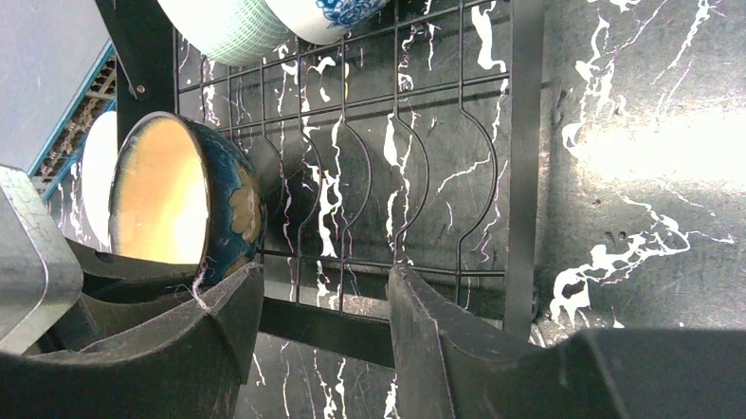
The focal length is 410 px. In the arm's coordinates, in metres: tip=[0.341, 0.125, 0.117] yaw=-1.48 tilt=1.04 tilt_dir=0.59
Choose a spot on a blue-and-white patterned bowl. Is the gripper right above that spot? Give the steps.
Blue-and-white patterned bowl: pixel (319, 14)
Going straight down, the gripper lands at: (323, 271)
Gap right in the picture: about -0.021 m
Gap up in the picture: about 0.108 m
Picture right, in the arm's axes = (cos(yaw), sin(yaw)) = (cos(-1.48), sin(-1.48)) = (0.091, -0.996)
Picture up, in the arm's axes = (-sin(yaw), cos(yaw)) = (0.996, 0.091)
Move = gap right * picture right + gap up * picture up = -0.021 * (0.091, -0.996) + 0.108 * (0.996, 0.091) = (0.106, 0.031) m
Goal = tip + move = (0.341, 0.125) + (0.106, 0.031) = (0.447, 0.156) m
Distance to move = sqrt(0.106^2 + 0.031^2) = 0.110 m
Lined up (within 0.02 m)? 0.110 >= 0.02, so no
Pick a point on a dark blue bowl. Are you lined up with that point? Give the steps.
Dark blue bowl: pixel (186, 199)
Going straight down, the gripper lands at: (323, 271)
Gap right in the picture: about -0.170 m
Gap up in the picture: about 0.033 m
Picture right, in the arm's axes = (cos(yaw), sin(yaw)) = (cos(-1.48), sin(-1.48)) = (0.091, -0.996)
Picture up, in the arm's axes = (-sin(yaw), cos(yaw)) = (0.996, 0.091)
Move = gap right * picture right + gap up * picture up = -0.170 * (0.091, -0.996) + 0.033 * (0.996, 0.091) = (0.017, 0.172) m
Goal = tip + move = (0.341, 0.125) + (0.017, 0.172) = (0.358, 0.297) m
Distance to move = sqrt(0.017^2 + 0.172^2) = 0.173 m
Lined up (within 0.02 m)? 0.173 >= 0.02, so no
